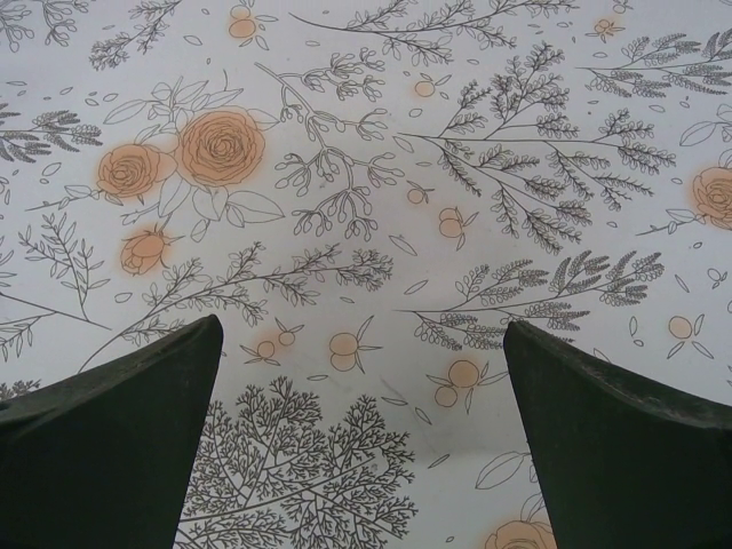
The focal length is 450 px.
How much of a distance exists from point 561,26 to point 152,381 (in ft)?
0.778

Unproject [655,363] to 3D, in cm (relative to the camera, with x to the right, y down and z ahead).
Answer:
(11.3, 3.6, 17.5)

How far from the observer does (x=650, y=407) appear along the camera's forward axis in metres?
0.078

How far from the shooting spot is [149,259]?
18.6 centimetres

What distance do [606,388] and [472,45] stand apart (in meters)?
0.185

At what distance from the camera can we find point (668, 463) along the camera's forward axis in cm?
6.9

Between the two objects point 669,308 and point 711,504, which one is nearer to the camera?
point 711,504

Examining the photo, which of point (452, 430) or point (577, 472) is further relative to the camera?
point (452, 430)

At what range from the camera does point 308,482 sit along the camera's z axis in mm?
163

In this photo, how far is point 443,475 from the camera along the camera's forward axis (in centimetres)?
16.4

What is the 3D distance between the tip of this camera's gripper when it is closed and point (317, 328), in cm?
3.5

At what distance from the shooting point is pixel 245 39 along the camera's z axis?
0.713 ft

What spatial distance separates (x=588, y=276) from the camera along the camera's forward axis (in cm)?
18.5

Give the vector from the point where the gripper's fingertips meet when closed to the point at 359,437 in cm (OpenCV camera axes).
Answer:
(-0.1, 4.2, 1.8)

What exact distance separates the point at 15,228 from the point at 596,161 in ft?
0.835

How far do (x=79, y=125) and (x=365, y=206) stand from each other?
13.7 cm

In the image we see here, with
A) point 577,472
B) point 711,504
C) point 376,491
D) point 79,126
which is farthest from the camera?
point 79,126

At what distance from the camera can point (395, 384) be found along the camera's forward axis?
0.567 feet

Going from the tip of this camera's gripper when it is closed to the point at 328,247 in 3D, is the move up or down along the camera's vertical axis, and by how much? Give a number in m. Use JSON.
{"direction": "up", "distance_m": 0.030}

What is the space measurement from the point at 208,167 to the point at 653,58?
21.7 centimetres

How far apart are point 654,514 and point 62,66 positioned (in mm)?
275

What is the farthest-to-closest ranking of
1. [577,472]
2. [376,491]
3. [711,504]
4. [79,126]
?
1. [79,126]
2. [376,491]
3. [577,472]
4. [711,504]

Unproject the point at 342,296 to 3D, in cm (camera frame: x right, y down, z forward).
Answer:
(-1.0, 1.0, 18.2)

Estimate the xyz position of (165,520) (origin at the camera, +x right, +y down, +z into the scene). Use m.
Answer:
(-0.050, 0.061, 0.110)

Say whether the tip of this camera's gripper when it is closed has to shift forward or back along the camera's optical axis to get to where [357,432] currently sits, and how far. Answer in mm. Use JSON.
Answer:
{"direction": "forward", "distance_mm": 19}

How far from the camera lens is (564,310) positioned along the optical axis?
18.1 cm
